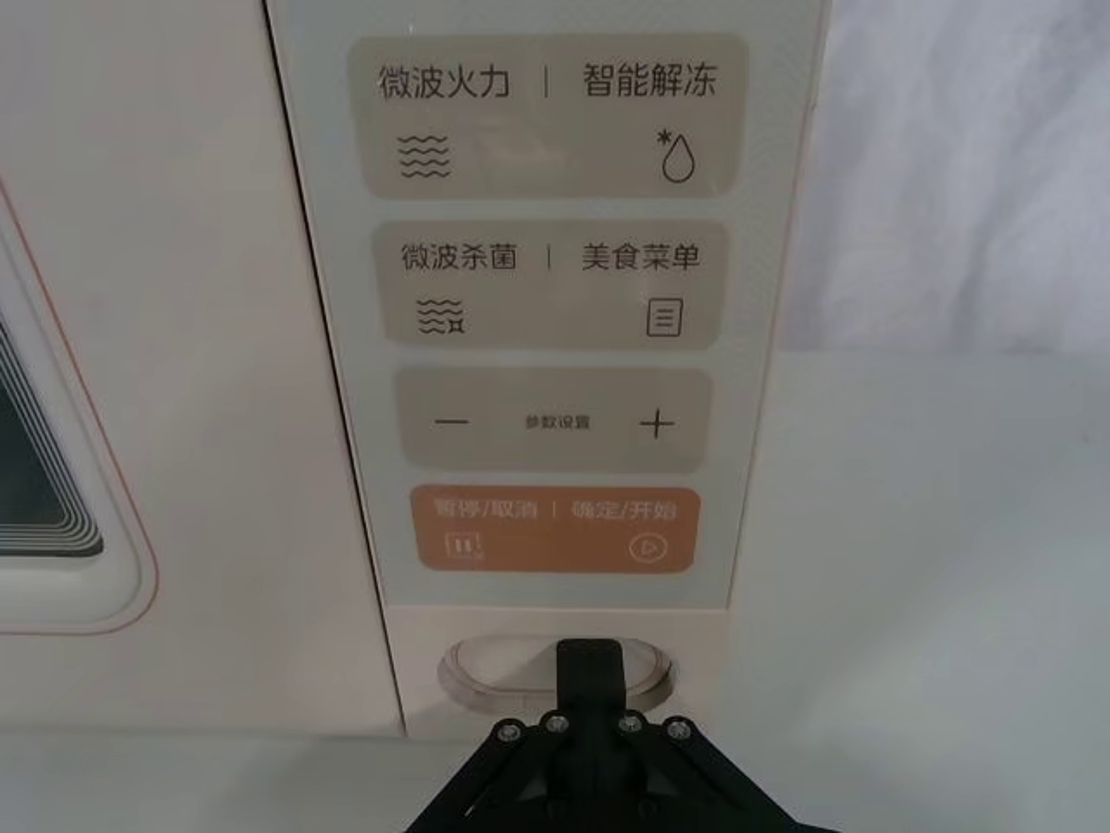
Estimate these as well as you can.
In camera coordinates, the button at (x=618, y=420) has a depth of 12.8cm.
